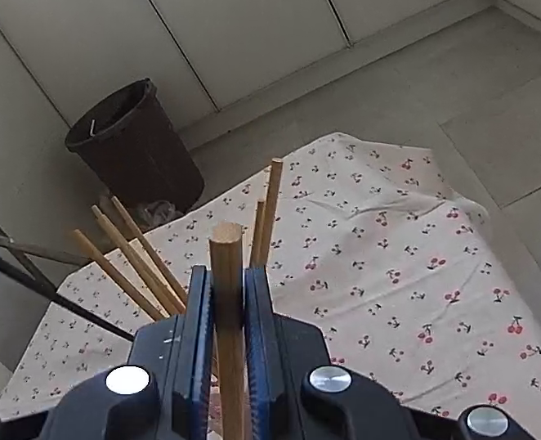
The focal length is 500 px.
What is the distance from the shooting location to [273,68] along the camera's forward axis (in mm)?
1305

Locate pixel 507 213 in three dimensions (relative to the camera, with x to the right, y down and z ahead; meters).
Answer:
(0.394, -0.001, 0.772)

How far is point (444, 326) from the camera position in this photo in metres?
0.399

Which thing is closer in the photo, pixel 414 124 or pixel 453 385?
pixel 453 385

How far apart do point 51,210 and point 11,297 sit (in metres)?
0.300

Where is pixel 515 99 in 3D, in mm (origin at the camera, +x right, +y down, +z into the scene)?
(522, -239, 954)

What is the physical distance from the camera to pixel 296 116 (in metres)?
1.334

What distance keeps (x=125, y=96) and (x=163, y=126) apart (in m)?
0.181

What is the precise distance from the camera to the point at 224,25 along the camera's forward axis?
1216 millimetres

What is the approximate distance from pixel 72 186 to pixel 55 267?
0.282m

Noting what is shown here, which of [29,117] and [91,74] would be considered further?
[91,74]

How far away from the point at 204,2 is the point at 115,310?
2.836ft

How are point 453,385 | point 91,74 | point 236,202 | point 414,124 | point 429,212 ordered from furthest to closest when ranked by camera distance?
point 91,74 → point 414,124 → point 236,202 → point 429,212 → point 453,385

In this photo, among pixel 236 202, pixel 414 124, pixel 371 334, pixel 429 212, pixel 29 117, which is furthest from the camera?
pixel 29 117

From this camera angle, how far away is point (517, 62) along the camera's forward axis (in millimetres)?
1034

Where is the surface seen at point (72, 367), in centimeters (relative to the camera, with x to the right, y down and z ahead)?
(-24.1, 18.9, 57.5)

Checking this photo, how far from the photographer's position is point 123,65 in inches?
49.11

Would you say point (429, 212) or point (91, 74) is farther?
point (91, 74)

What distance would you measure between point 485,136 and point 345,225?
21.65 inches

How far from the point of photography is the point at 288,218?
59.2 centimetres

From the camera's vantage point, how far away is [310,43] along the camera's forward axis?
50.09 inches

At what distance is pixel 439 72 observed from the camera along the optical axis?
1.164 meters

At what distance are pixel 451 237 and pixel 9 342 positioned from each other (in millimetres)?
781
